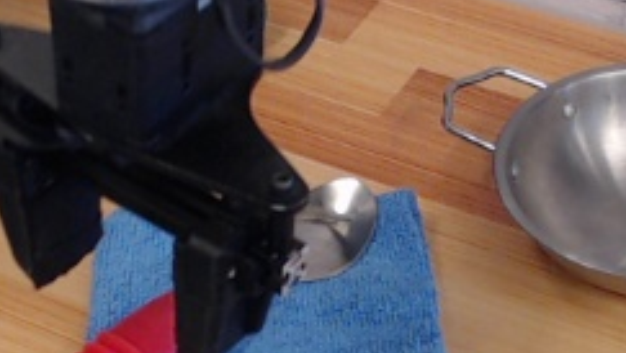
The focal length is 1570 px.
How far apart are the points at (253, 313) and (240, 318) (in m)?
0.004
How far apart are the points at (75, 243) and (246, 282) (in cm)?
7.2
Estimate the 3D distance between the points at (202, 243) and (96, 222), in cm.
7.7
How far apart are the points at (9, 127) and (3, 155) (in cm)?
0.8
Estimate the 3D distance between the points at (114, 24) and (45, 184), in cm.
7.5
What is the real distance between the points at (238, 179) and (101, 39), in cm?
4.3
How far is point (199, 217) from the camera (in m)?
0.372
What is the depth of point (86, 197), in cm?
42.0
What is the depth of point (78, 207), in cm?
41.9
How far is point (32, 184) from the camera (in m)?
0.397
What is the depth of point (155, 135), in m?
0.360
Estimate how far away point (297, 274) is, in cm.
37.2
